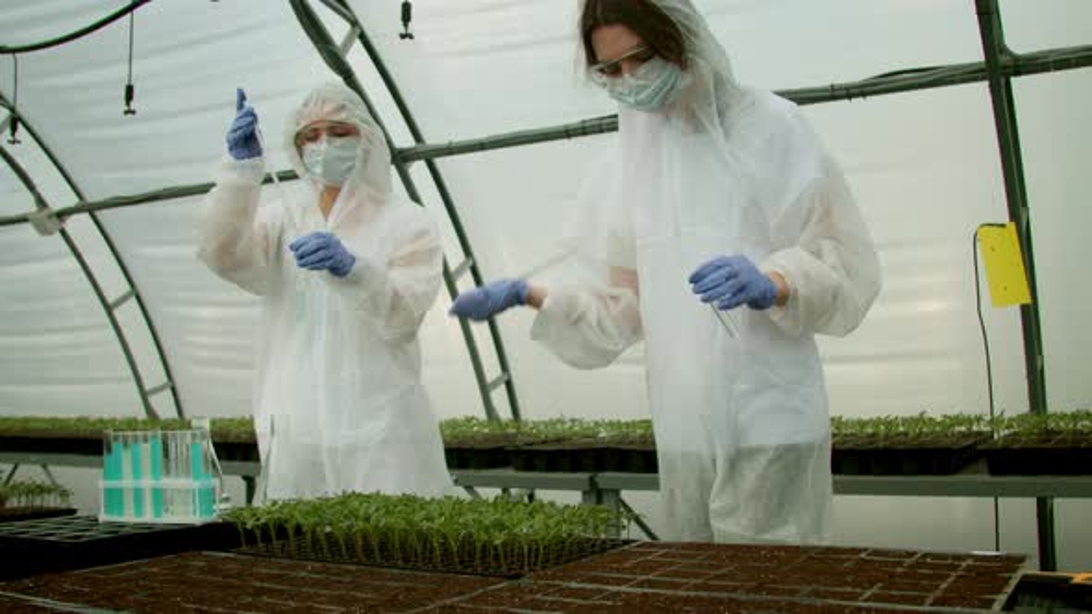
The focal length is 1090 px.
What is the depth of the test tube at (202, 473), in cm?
214.1
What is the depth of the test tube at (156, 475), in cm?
217.4
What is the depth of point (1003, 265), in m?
3.322
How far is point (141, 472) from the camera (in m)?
2.194
